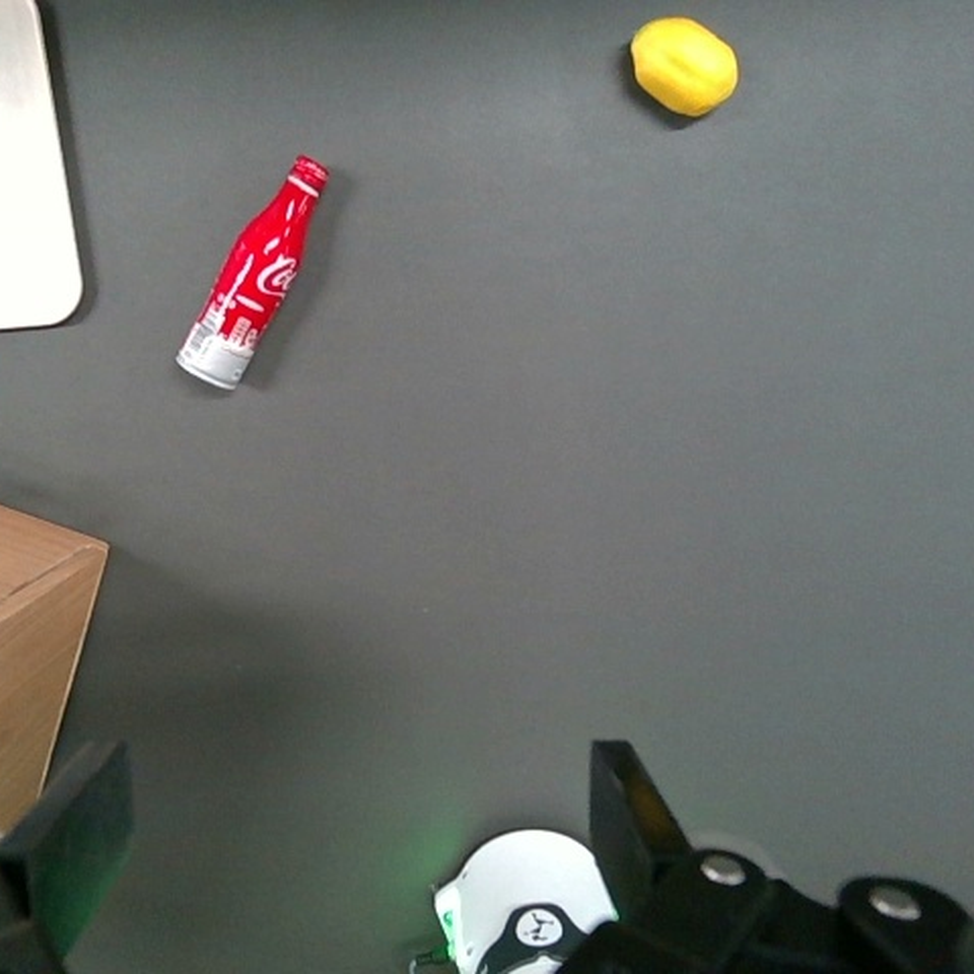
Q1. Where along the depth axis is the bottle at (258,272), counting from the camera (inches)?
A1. Roughly 23.2 in from the viewpoint.

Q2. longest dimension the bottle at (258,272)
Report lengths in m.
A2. I'd put the bottle at (258,272) at 0.187 m.

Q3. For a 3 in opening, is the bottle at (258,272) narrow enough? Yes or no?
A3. Yes

